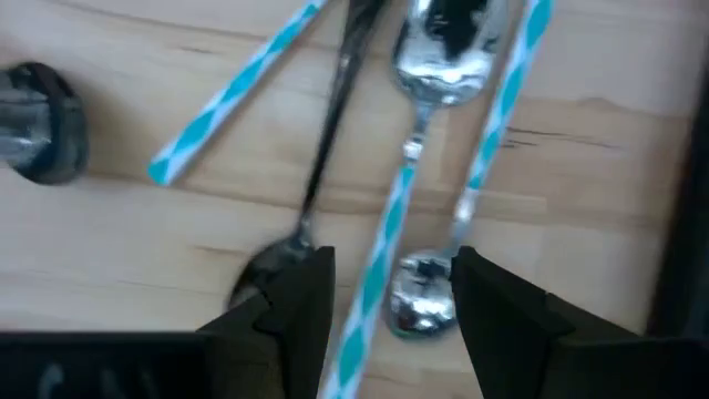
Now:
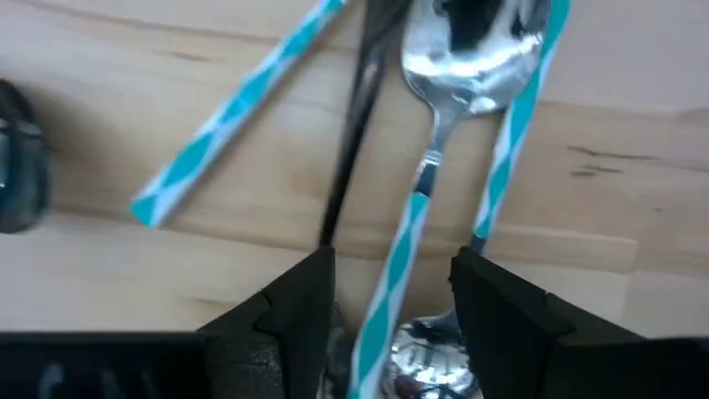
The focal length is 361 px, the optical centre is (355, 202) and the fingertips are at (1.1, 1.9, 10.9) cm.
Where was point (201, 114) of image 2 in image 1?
[205, 96]
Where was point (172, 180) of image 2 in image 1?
[181, 146]
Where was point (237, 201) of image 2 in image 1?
[235, 166]
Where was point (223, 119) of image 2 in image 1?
[222, 99]
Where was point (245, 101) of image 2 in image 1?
[240, 85]
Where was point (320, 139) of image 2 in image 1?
[302, 117]
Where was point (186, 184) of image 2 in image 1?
[193, 151]
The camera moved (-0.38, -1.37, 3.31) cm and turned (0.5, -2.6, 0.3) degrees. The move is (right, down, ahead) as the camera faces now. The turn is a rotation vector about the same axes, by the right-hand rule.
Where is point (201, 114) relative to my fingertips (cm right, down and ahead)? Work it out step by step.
Same point in image 1: (205, 96)
Lens distortion: small
With the camera's turn undone = (205, 96) rotated by (-0.5, 2.6, -0.3) degrees = (224, 102)
Shift in x = 224 - 201 = 23 px
Pixels from centre = 224 - 355 = -131 px
Depth = (focal length * move right - pixels from centre * move ahead) / shift = (361 * (-0.38) - (-131) * 3.31) / 23 = (-137.18 - (-433.61)) / 23 = 296.43 / 23 = 12.9 cm
Right of the camera = (x - centre x) * depth / focal length = (201 - 355) * 12.9 / 361 = -5.5 cm
Down from the camera = (y - centre y) * depth / focal length = (114 - 202) * 12.9 / 361 = -3.1 cm
From the fingertips = (right, down, depth) - fingertips = (-5.5, -3.1, 12.9) - (1.1, 1.9, 10.9) = (-6.6, -5.0, 2.0) cm
Between the fingers? no
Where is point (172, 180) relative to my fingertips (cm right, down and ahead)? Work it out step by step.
Same point in image 1: (181, 146)
Lens distortion: small
With the camera's turn undone = (181, 146) rotated by (-0.5, 2.6, -0.3) degrees = (201, 151)
Shift in x = 201 - 172 = 29 px
Pixels from centre = 201 - 355 = -154 px
Depth = (focal length * move right - pixels from centre * move ahead) / shift = (361 * (-0.38) - (-154) * 3.31) / 29 = (-137.18 - (-509.74)) / 29 = 372.56 / 29 = 12.8 cm
Right of the camera = (x - centre x) * depth / focal length = (172 - 355) * 12.8 / 361 = -6.5 cm
Down from the camera = (y - centre y) * depth / focal length = (180 - 202) * 12.8 / 361 = -0.8 cm
From the fingertips = (right, down, depth) - fingertips = (-6.5, -0.8, 12.8) - (1.1, 1.9, 10.9) = (-7.6, -2.7, 1.9) cm
Between the fingers? no
